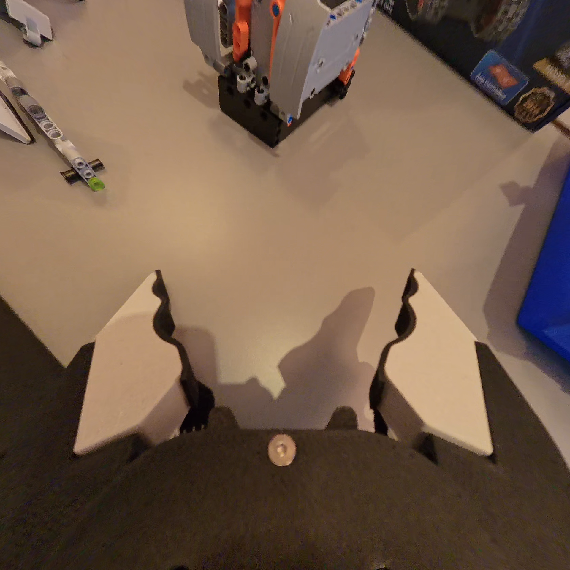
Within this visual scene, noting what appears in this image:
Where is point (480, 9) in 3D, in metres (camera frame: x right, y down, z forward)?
(0.193, -0.271, 0.236)

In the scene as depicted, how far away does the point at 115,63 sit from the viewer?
0.193 meters

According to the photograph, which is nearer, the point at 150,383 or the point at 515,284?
the point at 150,383

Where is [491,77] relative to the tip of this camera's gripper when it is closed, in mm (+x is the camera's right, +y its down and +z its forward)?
(226, -212, 110)

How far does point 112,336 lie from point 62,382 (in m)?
0.018

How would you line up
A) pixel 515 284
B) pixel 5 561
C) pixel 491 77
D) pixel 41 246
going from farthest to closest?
1. pixel 491 77
2. pixel 515 284
3. pixel 41 246
4. pixel 5 561

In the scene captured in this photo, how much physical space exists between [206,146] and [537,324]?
0.897 ft

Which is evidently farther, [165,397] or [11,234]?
[11,234]

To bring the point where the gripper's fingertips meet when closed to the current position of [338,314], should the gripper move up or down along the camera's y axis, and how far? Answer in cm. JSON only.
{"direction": "down", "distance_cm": 3.5}

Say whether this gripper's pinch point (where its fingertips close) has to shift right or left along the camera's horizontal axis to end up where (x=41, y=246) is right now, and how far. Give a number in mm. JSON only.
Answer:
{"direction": "left", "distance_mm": 145}

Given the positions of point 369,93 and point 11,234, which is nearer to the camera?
point 11,234

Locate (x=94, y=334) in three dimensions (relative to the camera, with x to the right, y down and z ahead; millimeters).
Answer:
(-106, 27, 133)

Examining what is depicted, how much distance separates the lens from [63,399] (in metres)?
0.062

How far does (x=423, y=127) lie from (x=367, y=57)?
0.102m

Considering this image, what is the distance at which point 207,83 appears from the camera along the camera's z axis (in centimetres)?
20.5

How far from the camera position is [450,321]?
0.088m

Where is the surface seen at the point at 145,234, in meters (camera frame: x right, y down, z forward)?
(-0.091, -0.033, 0.155)

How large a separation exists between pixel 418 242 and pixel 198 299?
17.4 cm

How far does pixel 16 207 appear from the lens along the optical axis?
146mm

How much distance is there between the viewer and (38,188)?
151mm

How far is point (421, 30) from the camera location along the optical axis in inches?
10.89

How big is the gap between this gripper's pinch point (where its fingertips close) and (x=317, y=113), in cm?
15.9

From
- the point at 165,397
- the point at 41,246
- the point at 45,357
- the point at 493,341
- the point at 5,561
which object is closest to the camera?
the point at 5,561

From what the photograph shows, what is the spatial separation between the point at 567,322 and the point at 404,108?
0.754 ft

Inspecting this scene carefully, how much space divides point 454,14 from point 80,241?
16.15 inches

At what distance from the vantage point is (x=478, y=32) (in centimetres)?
24.6

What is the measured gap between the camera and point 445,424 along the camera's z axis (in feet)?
0.191
